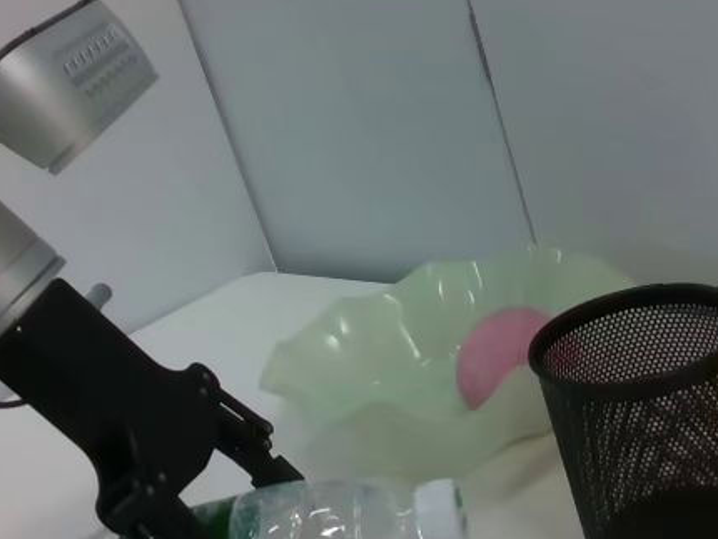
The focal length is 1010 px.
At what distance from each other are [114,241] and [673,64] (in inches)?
22.11

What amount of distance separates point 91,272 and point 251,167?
18.4 cm

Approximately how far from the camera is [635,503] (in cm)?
36.6

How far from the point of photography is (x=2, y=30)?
86.6 cm

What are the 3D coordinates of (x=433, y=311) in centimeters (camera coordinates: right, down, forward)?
(4.9, 2.8, 67.0)

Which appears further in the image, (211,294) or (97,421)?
(211,294)

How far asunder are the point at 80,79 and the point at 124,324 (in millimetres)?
603

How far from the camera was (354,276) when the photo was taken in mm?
930

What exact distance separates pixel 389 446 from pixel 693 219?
23.1 cm

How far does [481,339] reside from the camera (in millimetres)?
551

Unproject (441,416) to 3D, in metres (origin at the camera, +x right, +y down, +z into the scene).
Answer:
(0.048, 0.085, 0.588)

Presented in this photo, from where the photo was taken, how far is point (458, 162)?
74.1cm

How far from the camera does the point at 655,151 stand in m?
0.594

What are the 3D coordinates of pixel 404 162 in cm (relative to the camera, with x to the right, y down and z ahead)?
(3.6, -8.4, 79.3)

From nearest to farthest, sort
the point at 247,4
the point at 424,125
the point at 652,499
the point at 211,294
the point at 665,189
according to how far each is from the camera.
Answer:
the point at 652,499 < the point at 665,189 < the point at 424,125 < the point at 247,4 < the point at 211,294

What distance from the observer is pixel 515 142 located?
68.3 centimetres

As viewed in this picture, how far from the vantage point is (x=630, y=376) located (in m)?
0.419

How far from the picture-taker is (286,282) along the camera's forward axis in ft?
3.127

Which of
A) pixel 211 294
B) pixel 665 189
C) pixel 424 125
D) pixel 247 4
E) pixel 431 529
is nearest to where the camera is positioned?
pixel 431 529

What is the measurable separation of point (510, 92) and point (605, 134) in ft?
0.256

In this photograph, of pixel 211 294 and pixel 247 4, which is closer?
pixel 247 4

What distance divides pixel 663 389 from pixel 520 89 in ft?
1.155

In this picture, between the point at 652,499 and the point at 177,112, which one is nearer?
the point at 652,499
